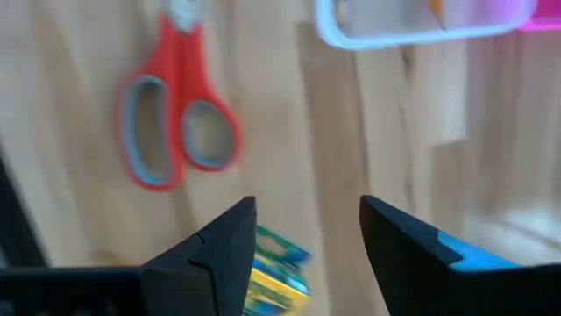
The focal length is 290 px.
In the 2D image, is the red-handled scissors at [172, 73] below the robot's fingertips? no
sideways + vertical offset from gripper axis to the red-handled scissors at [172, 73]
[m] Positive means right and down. -0.076, -0.045
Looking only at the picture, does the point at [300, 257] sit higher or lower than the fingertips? lower
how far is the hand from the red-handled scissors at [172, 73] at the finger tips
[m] 0.115
